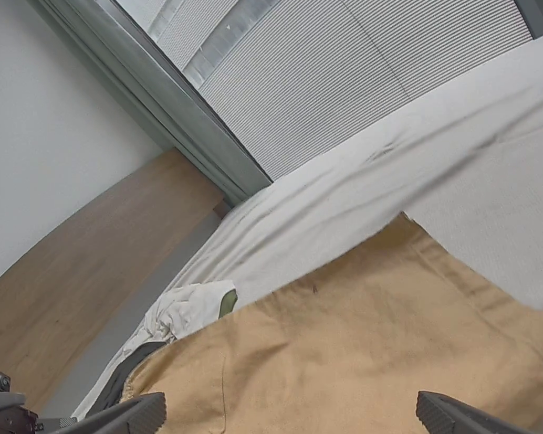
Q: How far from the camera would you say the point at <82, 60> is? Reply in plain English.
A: Depth: 125.9cm.
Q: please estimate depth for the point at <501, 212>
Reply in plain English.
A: I'd estimate 20.9cm.
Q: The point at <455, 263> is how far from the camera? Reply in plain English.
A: Roughly 20.2cm from the viewpoint.
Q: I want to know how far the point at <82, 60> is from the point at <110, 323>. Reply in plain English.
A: They're about 139.9cm apart.
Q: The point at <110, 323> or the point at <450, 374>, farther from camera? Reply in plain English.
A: The point at <110, 323> is further away.
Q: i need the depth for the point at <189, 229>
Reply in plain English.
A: The point at <189, 229> sits about 125.9cm away.
